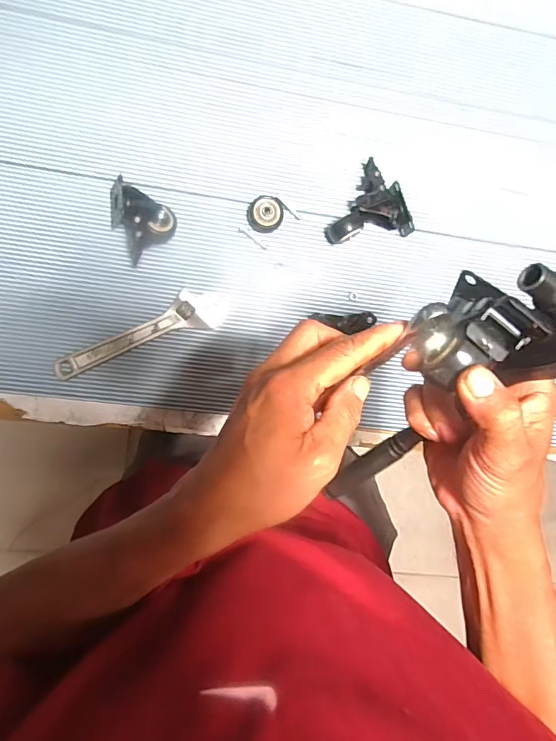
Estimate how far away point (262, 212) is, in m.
0.485
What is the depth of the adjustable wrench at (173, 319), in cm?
49.4
